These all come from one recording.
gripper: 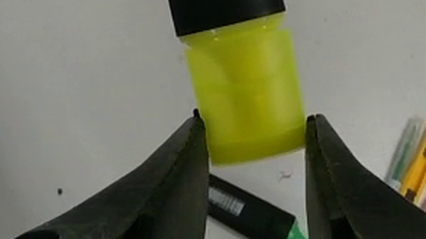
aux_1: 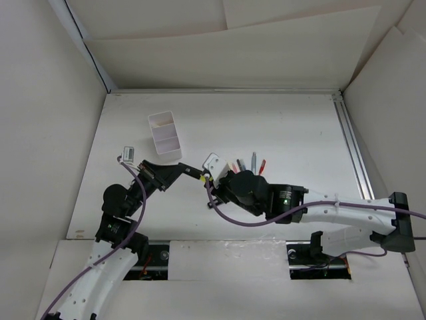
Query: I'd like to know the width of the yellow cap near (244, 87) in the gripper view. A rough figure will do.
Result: 25 mm
